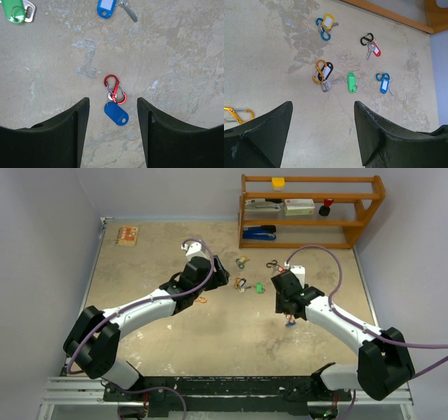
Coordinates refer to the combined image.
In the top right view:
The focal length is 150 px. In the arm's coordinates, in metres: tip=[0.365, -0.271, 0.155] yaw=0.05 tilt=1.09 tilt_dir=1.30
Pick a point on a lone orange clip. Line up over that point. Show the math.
Lone orange clip: at (232, 115)
Going straight down, the gripper lands at: (287, 104)
Offset right in the picture ≈ -0.082 m
Offset up in the picture ≈ -0.018 m
Picture right, in the arm's axes = (cos(yaw), sin(yaw)) = (cos(0.05), sin(0.05)) = (0.999, 0.050)
Picture up, in the arm's axes = (-sin(yaw), cos(yaw)) = (-0.050, 0.999)
Move = offset right × picture right + offset up × picture up = -0.082 × (0.999, 0.050) + (-0.018) × (-0.050, 0.999) = (-0.081, -0.022) m
Target = tip + move = (0.365, -0.271) + (-0.081, -0.022) = (0.284, -0.293) m
Length of the move = √((-0.081)² + (-0.022)²) = 0.084 m
Lined up before the move (within 0.02 m)? 0.084 ≥ 0.02, so no
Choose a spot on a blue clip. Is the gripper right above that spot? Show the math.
Blue clip: at (383, 84)
Going straight down, the gripper lands at: (287, 104)
Offset right in the picture ≈ 0.262 m
Offset up in the picture ≈ 0.054 m
Picture right, in the arm's axes = (cos(yaw), sin(yaw)) = (cos(0.05), sin(0.05)) = (0.999, 0.050)
Picture up, in the arm's axes = (-sin(yaw), cos(yaw)) = (-0.050, 0.999)
Move = offset right × picture right + offset up × picture up = 0.262 × (0.999, 0.050) + 0.054 × (-0.050, 0.999) = (0.259, 0.067) m
Target = tip + move = (0.365, -0.271) + (0.259, 0.067) = (0.624, -0.204) m
Length of the move = √(0.259² + 0.067²) = 0.268 m
Lined up (within 0.02 m)? 0.268 ≥ 0.02, so no
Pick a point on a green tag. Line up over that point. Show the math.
Green tag: at (351, 82)
Going straight down, the gripper lands at: (287, 104)
Offset right in the picture ≈ 0.146 m
Offset up in the picture ≈ 0.050 m
Picture right, in the arm's axes = (cos(yaw), sin(yaw)) = (cos(0.05), sin(0.05)) = (0.999, 0.050)
Picture up, in the arm's axes = (-sin(yaw), cos(yaw)) = (-0.050, 0.999)
Move = offset right × picture right + offset up × picture up = 0.146 × (0.999, 0.050) + 0.050 × (-0.050, 0.999) = (0.143, 0.057) m
Target = tip + move = (0.365, -0.271) + (0.143, 0.057) = (0.508, -0.214) m
Length of the move = √(0.143² + 0.057²) = 0.154 m
Lined up before the move (within 0.02 m)? 0.154 ≥ 0.02, so no
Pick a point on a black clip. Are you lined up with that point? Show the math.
Black clip: at (367, 39)
Going straight down, the gripper lands at: (287, 104)
Offset right in the picture ≈ 0.202 m
Offset up in the picture ≈ 0.171 m
Picture right, in the arm's axes = (cos(yaw), sin(yaw)) = (cos(0.05), sin(0.05)) = (0.999, 0.050)
Picture up, in the arm's axes = (-sin(yaw), cos(yaw)) = (-0.050, 0.999)
Move = offset right × picture right + offset up × picture up = 0.202 × (0.999, 0.050) + 0.171 × (-0.050, 0.999) = (0.193, 0.181) m
Target = tip + move = (0.365, -0.271) + (0.193, 0.181) = (0.558, -0.090) m
Length of the move = √(0.193² + 0.181²) = 0.265 m
Lined up (within 0.02 m)? 0.265 ≥ 0.02, so no
